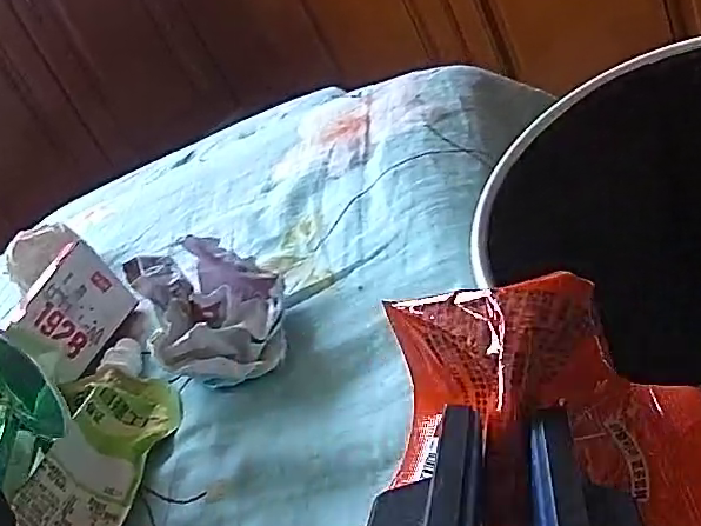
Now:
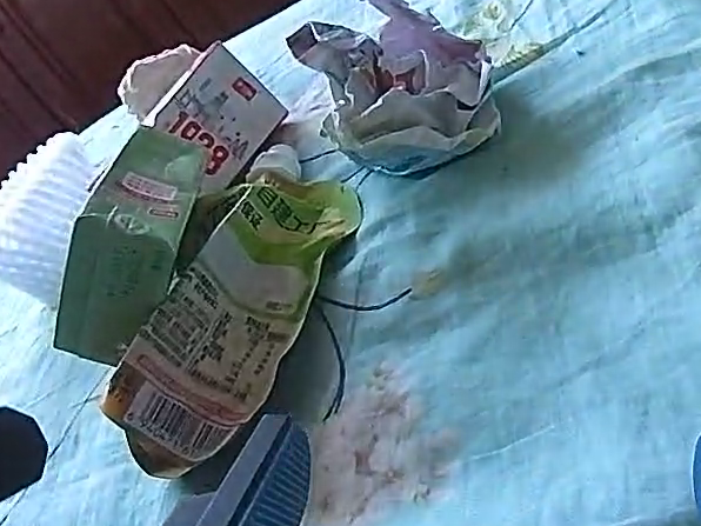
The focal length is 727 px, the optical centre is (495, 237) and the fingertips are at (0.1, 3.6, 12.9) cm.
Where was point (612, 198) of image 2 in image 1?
[352, 437]
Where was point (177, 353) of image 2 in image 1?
out of view
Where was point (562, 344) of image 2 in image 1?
out of view
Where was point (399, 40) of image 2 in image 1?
[210, 274]
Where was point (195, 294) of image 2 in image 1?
[48, 481]
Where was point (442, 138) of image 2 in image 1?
[237, 365]
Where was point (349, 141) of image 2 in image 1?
[163, 366]
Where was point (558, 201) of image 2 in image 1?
[315, 432]
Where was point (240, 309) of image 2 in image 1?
[84, 491]
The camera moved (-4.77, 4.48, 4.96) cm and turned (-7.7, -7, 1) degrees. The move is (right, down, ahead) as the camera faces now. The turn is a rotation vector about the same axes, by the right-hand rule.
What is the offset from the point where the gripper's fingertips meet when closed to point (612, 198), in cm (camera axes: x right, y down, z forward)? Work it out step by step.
Same point in image 1: (352, 437)
Lens distortion: small
Corrected for the turn = (352, 437) rotated by (7.7, 7, -1) degrees = (448, 334)
Shift in x = 448 - 612 = -164 px
Pixels from centre = 448 - 495 = -47 px
Depth = (focal length × move right - pixels from centre × move ahead) / shift = (727 × (-4.77) - (-47) × 4.96) / (-164) = (-3467.79 - (-233.12)) / (-164) = -3234.67 / (-164) = 19.7 cm
Right of the camera = (x - centre x) × depth / focal length = (612 - 495) × 19.7 / 727 = 3.2 cm
Down from the camera = (y - centre y) × depth / focal length = (198 - 237) × 19.7 / 727 = -1.1 cm
From the fingertips = (right, down, depth) - fingertips = (3.2, -1.1, 19.7) - (0.1, 3.6, 12.9) = (3.1, -4.7, 6.8) cm
If I closed now, would that point be between the fingertips? no
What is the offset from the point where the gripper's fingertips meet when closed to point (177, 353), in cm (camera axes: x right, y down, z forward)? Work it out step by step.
Same point in image 1: out of view, so can't triangulate
Depth by eye ≈ 19.4 cm
Right of the camera ≈ -9.2 cm
Down from the camera ≈ 3.3 cm
From the fingertips = (right, down, depth) - fingertips = (-9.2, 3.3, 19.4) - (0.1, 3.6, 12.9) = (-9.3, -0.3, 6.5) cm
If I closed now, would that point be between the fingertips? no
